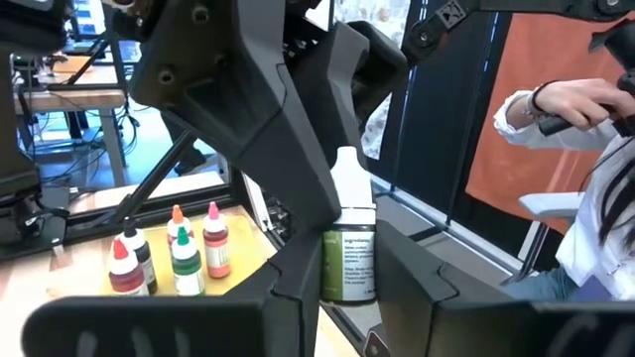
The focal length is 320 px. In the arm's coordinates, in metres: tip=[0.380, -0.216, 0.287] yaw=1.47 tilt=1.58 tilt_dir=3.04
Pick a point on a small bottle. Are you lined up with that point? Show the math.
Small bottle: at (349, 243)
Where the gripper would land if it went straight down: (349, 237)
Gap right in the picture ≈ -0.002 m
Gap up in the picture ≈ -0.012 m
Picture right, in the arm's axes = (cos(yaw), sin(yaw)) = (cos(1.47), sin(1.47)) = (0.101, 0.995)
Picture up, in the arm's axes = (-sin(yaw), cos(yaw)) = (-0.995, 0.101)
Move = gap right × picture right + gap up × picture up = -0.002 × (0.101, 0.995) + (-0.012) × (-0.995, 0.101) = (0.012, -0.003) m
Goal = tip + move = (0.380, -0.216) + (0.012, -0.003) = (0.392, -0.219) m
Length of the move = √(0.012² + (-0.003)²) = 0.012 m
Lined up (within 0.02 m)? 0.012 < 0.02, so yes
